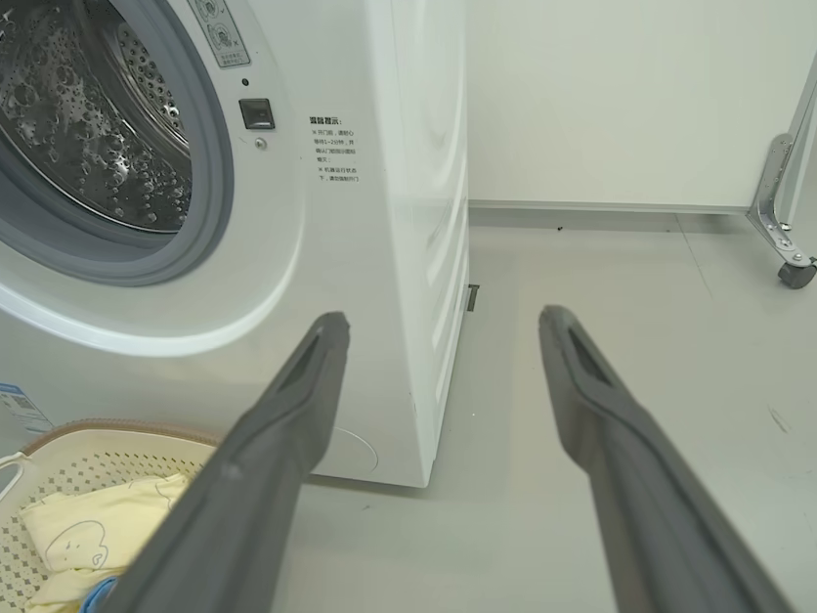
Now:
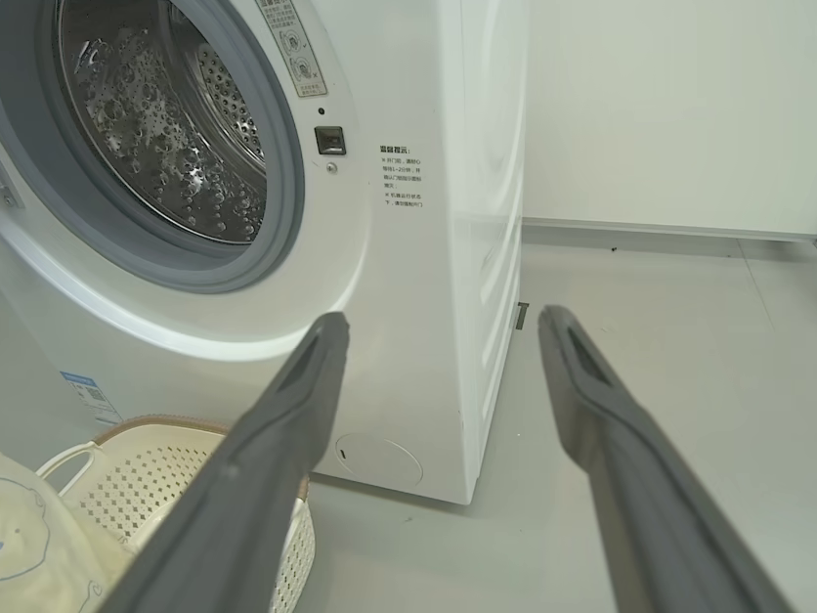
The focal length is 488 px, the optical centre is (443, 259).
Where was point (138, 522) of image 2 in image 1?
[79, 534]
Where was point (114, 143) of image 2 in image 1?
[28, 130]
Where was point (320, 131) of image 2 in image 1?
[245, 104]
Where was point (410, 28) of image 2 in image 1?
out of view
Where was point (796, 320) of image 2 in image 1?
[732, 288]
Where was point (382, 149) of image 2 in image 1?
[312, 120]
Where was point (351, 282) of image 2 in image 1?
[289, 267]
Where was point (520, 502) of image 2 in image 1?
[476, 480]
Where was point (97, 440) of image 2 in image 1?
[25, 450]
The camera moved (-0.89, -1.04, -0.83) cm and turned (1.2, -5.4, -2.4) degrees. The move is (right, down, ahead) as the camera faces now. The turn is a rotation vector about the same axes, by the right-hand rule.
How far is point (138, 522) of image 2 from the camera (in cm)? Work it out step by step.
In image 1: (79, 534)
Lens distortion: too large to triangulate
Depth ≈ 55.5 cm
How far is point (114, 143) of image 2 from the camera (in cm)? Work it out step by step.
In image 1: (28, 130)
Lens distortion: too large to triangulate
Depth ≈ 51.8 cm
